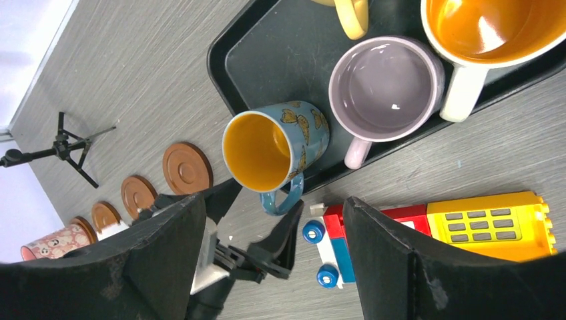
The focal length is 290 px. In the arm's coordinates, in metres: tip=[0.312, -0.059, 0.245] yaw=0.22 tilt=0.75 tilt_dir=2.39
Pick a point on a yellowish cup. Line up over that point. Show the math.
Yellowish cup: pixel (356, 25)
Spot straight below the gripper: (351, 142)
Gap right in the image ≈ 0.004 m
Gap up in the image ≈ 0.104 m
Image right, in the arm's axes = (cos(yaw), sin(yaw)) = (cos(0.22), sin(0.22)) = (0.976, 0.218)
Image up, in the arm's axes = (-sin(yaw), cos(yaw)) = (-0.218, 0.976)
Move = gap right * image right + gap up * image up = 0.004 * (0.976, 0.218) + 0.104 * (-0.218, 0.976) = (-0.019, 0.102) m
New position = tip + move = (0.312, -0.059) + (-0.019, 0.102) = (0.293, 0.043) m
Distance to move = sqrt((-0.019)^2 + 0.102^2) = 0.104 m
Lined up before moving (within 0.02 m)? 0.104 >= 0.02, so no
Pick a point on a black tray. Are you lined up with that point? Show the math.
Black tray: pixel (275, 51)
Spot straight below the gripper: (351, 142)
Gap right in the image ≈ -0.123 m
Gap up in the image ≈ 0.096 m
Image right, in the arm's axes = (cos(yaw), sin(yaw)) = (cos(0.22), sin(0.22)) = (0.976, 0.218)
Image up, in the arm's axes = (-sin(yaw), cos(yaw)) = (-0.218, 0.976)
Move = gap right * image right + gap up * image up = -0.123 * (0.976, 0.218) + 0.096 * (-0.218, 0.976) = (-0.141, 0.067) m
New position = tip + move = (0.312, -0.059) + (-0.141, 0.067) = (0.171, 0.008) m
Distance to move = sqrt((-0.141)^2 + 0.067^2) = 0.156 m
Lined up (within 0.02 m)? 0.156 >= 0.02, so no
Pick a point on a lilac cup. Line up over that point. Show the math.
Lilac cup: pixel (386, 86)
Spot straight below the gripper: (351, 142)
Gap right in the image ≈ 0.017 m
Gap up in the image ≈ 0.054 m
Image right, in the arm's axes = (cos(yaw), sin(yaw)) = (cos(0.22), sin(0.22)) = (0.976, 0.218)
Image up, in the arm's axes = (-sin(yaw), cos(yaw)) = (-0.218, 0.976)
Move = gap right * image right + gap up * image up = 0.017 * (0.976, 0.218) + 0.054 * (-0.218, 0.976) = (0.005, 0.056) m
New position = tip + move = (0.312, -0.059) + (0.005, 0.056) = (0.317, -0.003) m
Distance to move = sqrt(0.005^2 + 0.056^2) = 0.056 m
Lined up before moving (within 0.02 m)? 0.056 >= 0.02, so no
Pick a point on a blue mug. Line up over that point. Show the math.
Blue mug: pixel (275, 138)
Spot straight below the gripper: (351, 142)
Gap right in the image ≈ -0.108 m
Gap up in the image ≈ -0.012 m
Image right, in the arm's axes = (cos(yaw), sin(yaw)) = (cos(0.22), sin(0.22)) = (0.976, 0.218)
Image up, in the arm's axes = (-sin(yaw), cos(yaw)) = (-0.218, 0.976)
Move = gap right * image right + gap up * image up = -0.108 * (0.976, 0.218) + (-0.012) * (-0.218, 0.976) = (-0.103, -0.035) m
New position = tip + move = (0.312, -0.059) + (-0.103, -0.035) = (0.209, -0.094) m
Distance to move = sqrt((-0.103)^2 + (-0.035)^2) = 0.109 m
Lined up before moving (within 0.02 m)? 0.109 >= 0.02, so no
